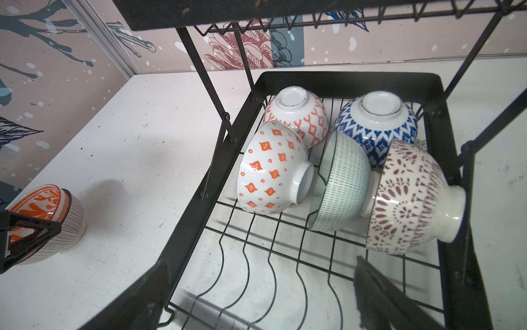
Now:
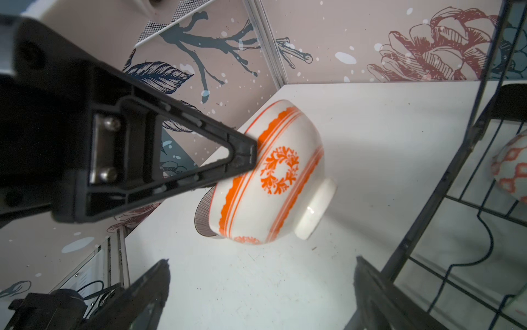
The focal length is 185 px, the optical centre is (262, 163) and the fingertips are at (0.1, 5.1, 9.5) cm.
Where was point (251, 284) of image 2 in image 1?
[101, 285]
